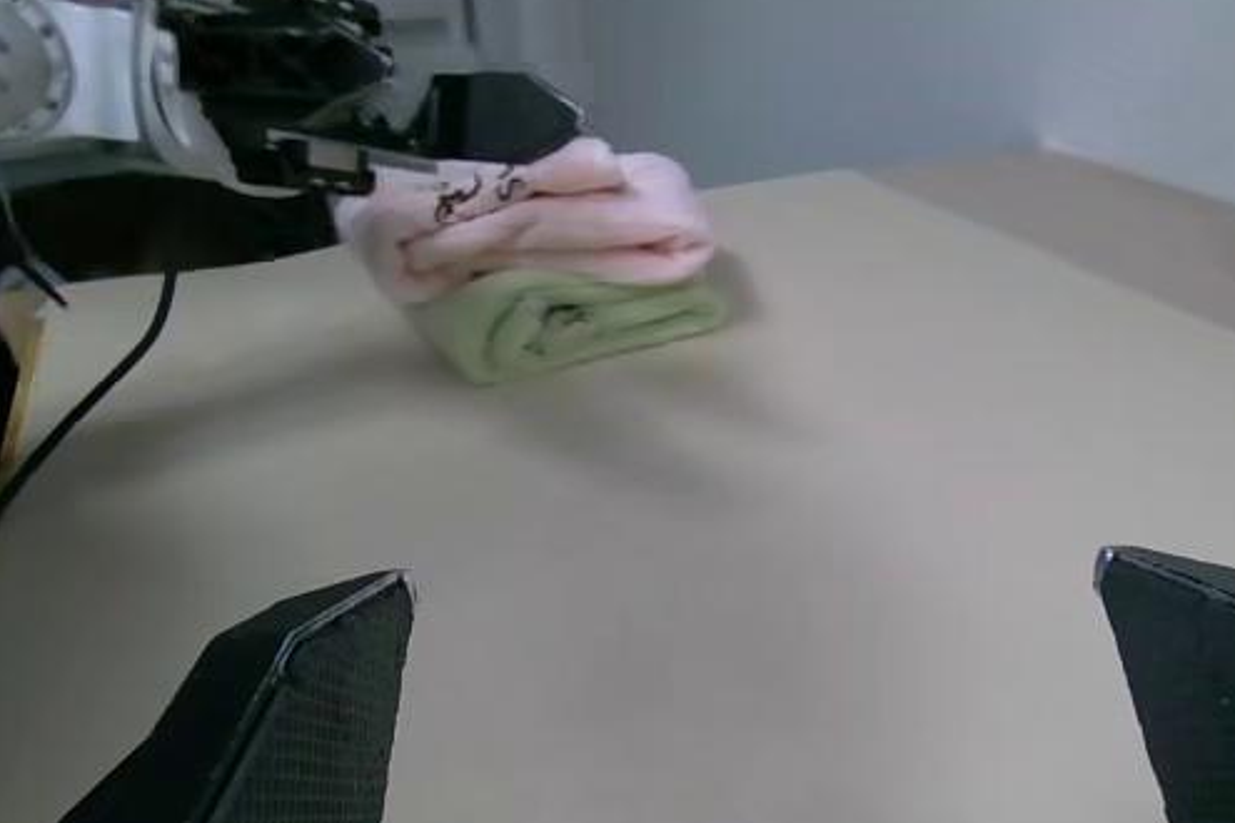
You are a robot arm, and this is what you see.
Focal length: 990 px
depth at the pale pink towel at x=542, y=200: 48.1 centimetres.
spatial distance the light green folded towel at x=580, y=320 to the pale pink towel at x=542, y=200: 6.0 centimetres.
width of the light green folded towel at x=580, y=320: 4.8 centimetres.
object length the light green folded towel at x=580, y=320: 15.5 centimetres.
